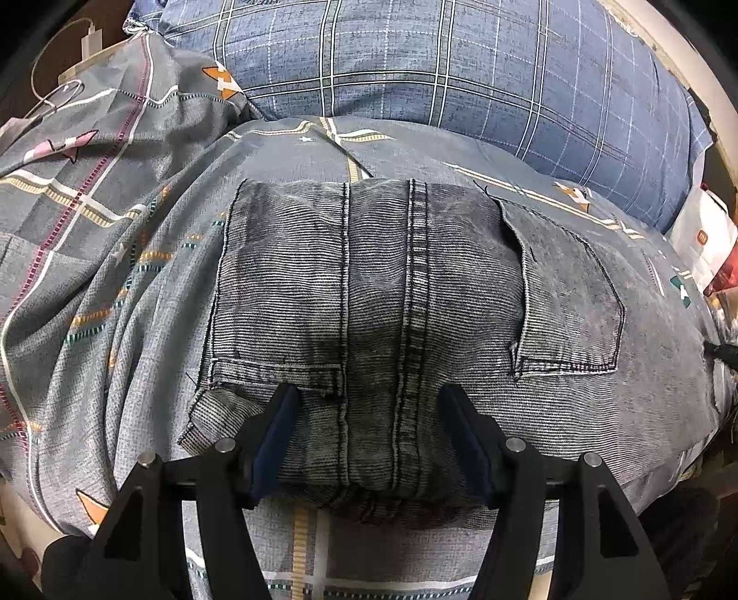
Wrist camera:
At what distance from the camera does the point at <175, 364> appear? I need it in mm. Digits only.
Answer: 120
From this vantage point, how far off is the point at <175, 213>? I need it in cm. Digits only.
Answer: 17.9
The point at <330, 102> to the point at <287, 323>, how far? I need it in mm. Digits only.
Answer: 372
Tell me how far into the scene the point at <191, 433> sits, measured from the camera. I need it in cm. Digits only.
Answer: 9.9
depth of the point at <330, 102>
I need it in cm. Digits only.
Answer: 32.3
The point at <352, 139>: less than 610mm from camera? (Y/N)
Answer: Y
